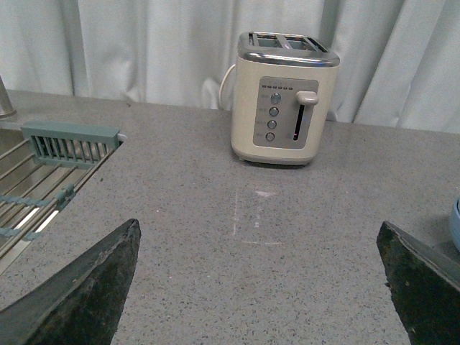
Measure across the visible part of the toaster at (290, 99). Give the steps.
Real size ≈ 14.2 cm
Opposite edges: (235, 95), (328, 102)
Size in pixels = √((328 − 235)² + (102 − 95)²) = 93 px
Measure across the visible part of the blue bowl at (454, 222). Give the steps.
Real size ≈ 5.1 cm
Opposite edges: (454, 202), (454, 244)
Size in pixels = 244 − 202 = 42 px
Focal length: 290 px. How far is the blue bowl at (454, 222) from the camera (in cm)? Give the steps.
Depth = focal length × real size / size in pixels = 290 × 5.1 / 42 = 35.2 cm
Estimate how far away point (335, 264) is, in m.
0.33
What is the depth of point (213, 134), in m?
0.60
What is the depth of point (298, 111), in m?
0.42
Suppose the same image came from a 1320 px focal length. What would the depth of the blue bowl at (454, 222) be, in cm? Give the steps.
Depth = focal length × real size / size in pixels = 1320 × 5.1 / 42 = 160.3 cm
